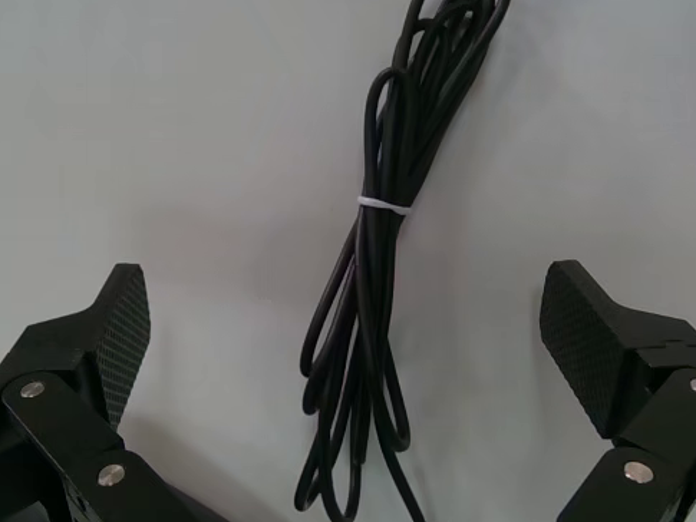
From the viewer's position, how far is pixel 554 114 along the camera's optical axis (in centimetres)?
16.2

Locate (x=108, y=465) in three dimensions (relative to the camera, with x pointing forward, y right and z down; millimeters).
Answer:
(84, -33, 28)

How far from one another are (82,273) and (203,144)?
2.14 inches

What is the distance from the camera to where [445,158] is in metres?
0.166

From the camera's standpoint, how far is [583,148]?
161mm

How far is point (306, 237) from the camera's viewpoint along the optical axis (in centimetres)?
17.3

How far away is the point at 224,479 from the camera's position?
17.7cm

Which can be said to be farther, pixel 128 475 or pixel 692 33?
pixel 692 33

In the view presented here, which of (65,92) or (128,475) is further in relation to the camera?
(65,92)

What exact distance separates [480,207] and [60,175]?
0.412ft

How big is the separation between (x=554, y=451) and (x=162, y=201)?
0.413 ft

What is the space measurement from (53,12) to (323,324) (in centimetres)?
13.0

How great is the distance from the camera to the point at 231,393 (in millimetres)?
177

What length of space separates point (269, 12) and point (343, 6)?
2.2 centimetres

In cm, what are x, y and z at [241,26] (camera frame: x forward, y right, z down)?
(17.7, -3.1, -6.8)

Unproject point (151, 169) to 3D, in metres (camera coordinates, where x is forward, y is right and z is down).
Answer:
(0.181, -0.059, -0.027)

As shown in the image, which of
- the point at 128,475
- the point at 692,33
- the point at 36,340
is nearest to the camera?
the point at 128,475

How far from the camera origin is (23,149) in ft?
0.619

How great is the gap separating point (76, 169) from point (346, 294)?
9.4cm

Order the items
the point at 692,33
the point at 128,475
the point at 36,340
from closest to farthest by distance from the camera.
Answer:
the point at 128,475 < the point at 36,340 < the point at 692,33

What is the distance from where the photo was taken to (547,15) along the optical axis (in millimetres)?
162

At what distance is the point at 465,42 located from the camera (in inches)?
6.31
